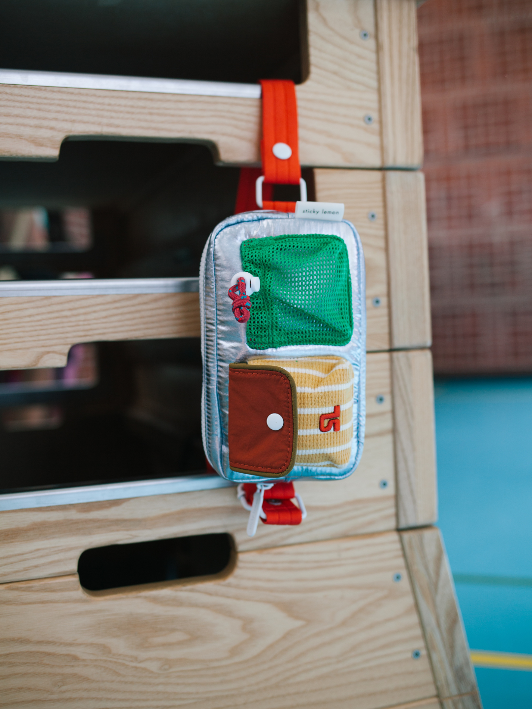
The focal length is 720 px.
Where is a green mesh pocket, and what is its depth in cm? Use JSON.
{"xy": [298, 291], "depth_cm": 45.3}
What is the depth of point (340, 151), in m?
0.521
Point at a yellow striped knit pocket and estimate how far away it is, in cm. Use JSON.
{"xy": [320, 408], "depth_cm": 44.6}
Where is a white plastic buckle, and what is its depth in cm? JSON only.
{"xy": [260, 191], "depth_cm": 48.8}
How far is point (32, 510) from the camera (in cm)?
46.9
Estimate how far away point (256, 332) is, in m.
0.451
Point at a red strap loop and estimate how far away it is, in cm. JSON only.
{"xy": [272, 145], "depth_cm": 49.4}
